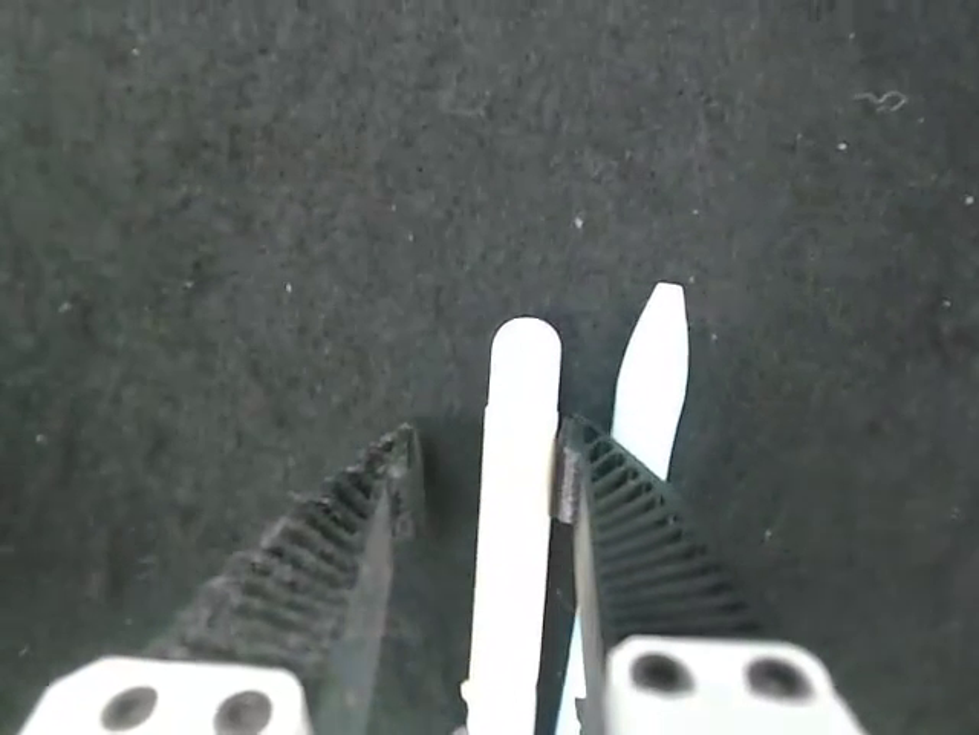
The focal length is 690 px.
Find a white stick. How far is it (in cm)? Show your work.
Location: (525, 360)
Edges: (479, 524), (547, 530)
Size in the image = √((547 - 479)² + (530 - 524)²) = 68 px
Real size ≈ 1.2 cm
Depth = focal length · real size / size in the image = 690 · 1.2 / 68 = 12.2 cm
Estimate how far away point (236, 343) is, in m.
0.12
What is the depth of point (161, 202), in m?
0.12
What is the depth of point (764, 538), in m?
0.13
